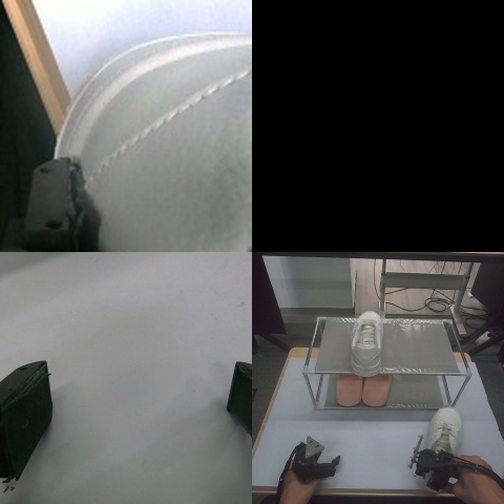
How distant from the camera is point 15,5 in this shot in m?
0.15

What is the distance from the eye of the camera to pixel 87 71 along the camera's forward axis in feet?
0.54

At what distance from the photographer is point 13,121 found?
251 millimetres

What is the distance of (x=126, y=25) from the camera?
6.32 inches

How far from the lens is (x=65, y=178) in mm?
102

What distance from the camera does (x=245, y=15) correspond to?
16.6cm

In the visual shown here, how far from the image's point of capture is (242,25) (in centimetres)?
16.7

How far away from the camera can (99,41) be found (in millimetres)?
161

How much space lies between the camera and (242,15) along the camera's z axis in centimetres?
16.6
